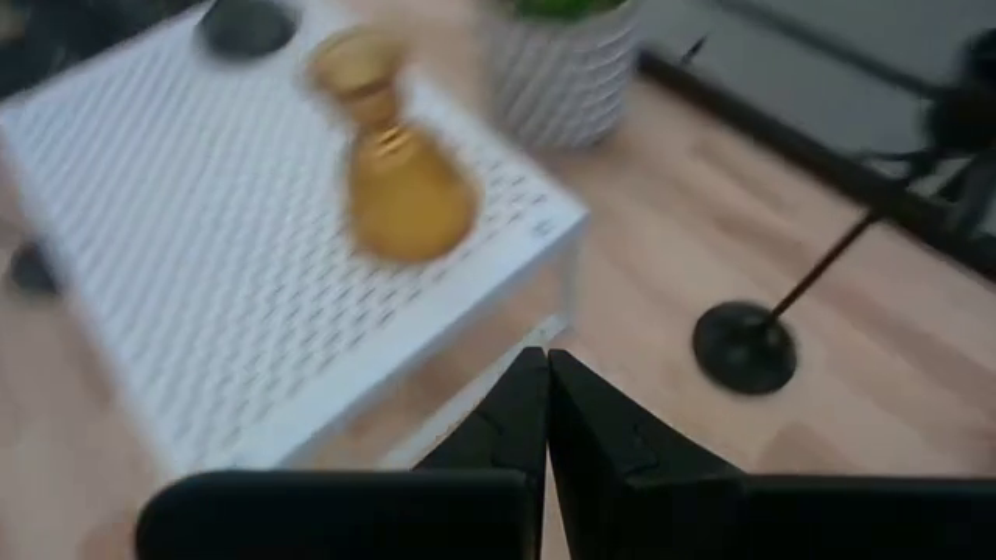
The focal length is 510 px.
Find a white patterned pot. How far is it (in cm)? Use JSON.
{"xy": [557, 64], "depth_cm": 36.7}
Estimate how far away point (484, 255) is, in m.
0.24
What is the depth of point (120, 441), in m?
0.36
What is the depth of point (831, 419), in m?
0.33
